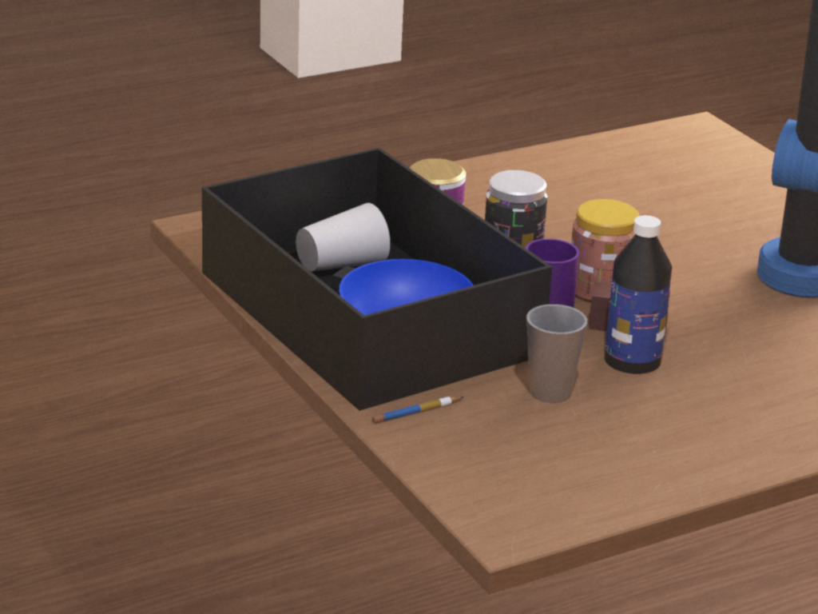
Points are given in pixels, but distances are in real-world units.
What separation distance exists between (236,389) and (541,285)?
61.10 inches

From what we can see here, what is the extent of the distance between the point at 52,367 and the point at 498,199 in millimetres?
1593

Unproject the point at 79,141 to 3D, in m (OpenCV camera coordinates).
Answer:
(-0.772, -0.387, 4.822)

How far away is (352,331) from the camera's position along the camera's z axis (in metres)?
2.299

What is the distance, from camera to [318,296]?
2.350 m

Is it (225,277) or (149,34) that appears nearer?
(225,277)

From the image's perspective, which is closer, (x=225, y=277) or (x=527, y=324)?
(x=527, y=324)

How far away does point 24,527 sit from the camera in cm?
344.8

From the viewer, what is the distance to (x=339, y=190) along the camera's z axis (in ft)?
8.740

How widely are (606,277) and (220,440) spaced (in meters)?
1.326

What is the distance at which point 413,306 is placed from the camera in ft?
7.567

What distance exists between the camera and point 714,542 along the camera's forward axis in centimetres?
349.5

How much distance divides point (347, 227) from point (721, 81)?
2.921 metres

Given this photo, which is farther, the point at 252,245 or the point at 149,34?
the point at 149,34

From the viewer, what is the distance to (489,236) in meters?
2.491

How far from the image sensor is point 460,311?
2350mm

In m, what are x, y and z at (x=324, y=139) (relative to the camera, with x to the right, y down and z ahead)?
(-0.200, -0.398, 4.894)

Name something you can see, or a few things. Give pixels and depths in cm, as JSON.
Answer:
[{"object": "pen", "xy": [414, 409], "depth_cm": 232.4}]
